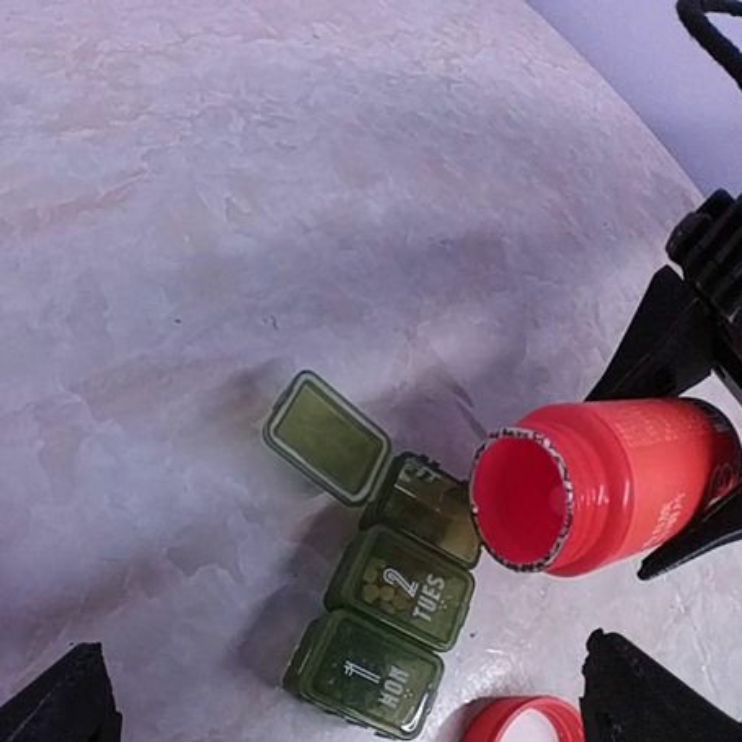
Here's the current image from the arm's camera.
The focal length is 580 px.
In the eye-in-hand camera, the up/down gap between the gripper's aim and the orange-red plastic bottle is 0.3 cm up.
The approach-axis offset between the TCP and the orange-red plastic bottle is 5.2 cm.
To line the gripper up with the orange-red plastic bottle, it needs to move 6.1 cm right.
